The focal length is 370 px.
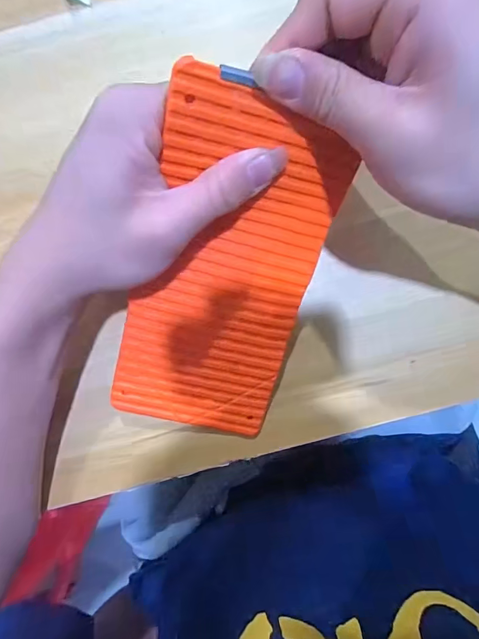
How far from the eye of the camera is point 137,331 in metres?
0.22

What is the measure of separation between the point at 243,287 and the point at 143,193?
0.08m

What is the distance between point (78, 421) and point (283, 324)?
153 mm

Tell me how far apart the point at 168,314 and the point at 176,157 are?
0.09 meters

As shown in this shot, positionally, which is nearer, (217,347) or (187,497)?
(217,347)

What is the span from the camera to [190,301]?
21.5 centimetres

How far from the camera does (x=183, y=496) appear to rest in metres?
0.33

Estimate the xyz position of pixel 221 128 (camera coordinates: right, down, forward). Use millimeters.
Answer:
(-8, -84, 165)

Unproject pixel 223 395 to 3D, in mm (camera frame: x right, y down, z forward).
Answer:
(-10, 48, 239)

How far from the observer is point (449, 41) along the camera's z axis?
12.2 cm

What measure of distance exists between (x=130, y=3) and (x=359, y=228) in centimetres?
20.6

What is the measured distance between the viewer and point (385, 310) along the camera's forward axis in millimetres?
249

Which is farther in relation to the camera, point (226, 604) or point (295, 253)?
point (226, 604)

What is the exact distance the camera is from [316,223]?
0.21 meters

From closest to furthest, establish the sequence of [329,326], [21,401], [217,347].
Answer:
[21,401]
[217,347]
[329,326]

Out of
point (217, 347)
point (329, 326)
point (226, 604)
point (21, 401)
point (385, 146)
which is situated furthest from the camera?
point (226, 604)

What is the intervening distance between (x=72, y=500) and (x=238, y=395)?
13.2cm

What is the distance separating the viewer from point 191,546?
31.7cm

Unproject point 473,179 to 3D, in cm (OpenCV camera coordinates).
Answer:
(8.6, -5.1, 13.8)

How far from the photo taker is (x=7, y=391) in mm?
184

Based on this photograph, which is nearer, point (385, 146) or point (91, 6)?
point (385, 146)

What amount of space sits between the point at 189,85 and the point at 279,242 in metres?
0.09

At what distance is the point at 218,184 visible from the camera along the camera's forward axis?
0.17 m
